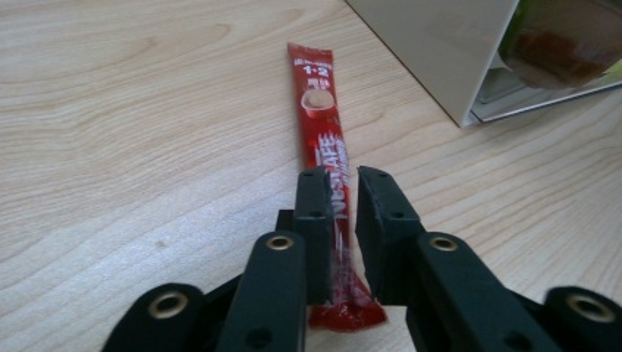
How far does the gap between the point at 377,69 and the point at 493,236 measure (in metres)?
0.109

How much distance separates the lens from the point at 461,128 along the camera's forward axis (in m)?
0.172

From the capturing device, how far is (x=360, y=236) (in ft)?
0.311

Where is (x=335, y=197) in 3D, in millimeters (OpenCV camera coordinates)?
(7, 7, 100)

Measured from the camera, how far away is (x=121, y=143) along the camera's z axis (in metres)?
0.139

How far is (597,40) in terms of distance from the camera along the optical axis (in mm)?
123

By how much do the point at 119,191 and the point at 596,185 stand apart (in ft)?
0.750

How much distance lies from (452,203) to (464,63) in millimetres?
68

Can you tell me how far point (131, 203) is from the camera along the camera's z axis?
0.126 m

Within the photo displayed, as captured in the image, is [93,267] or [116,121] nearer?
[93,267]

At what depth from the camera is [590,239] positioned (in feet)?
0.484

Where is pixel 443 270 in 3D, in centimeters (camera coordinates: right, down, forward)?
(2.6, 1.8, 6.1)

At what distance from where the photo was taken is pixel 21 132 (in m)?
0.134

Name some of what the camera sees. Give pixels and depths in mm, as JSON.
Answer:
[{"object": "box", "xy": [468, 66], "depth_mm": 153}, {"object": "long red Nescafe sachet", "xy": [316, 110], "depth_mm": 139}]

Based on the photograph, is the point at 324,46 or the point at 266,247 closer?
the point at 266,247

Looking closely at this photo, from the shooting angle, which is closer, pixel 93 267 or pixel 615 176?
pixel 93 267

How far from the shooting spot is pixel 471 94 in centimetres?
15.8

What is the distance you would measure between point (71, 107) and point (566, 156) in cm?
25.1
